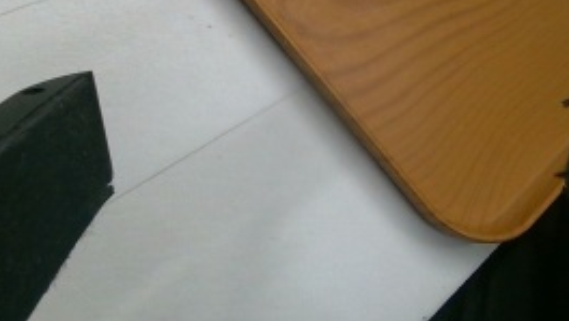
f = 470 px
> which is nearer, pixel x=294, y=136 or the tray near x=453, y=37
pixel x=294, y=136
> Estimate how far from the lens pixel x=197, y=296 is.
166 mm
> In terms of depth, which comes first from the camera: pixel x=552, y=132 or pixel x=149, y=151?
pixel x=149, y=151
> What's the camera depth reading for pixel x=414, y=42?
226 mm
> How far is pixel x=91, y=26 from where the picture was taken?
196 mm
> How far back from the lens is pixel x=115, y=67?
191 mm
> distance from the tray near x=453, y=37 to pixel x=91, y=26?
172 mm
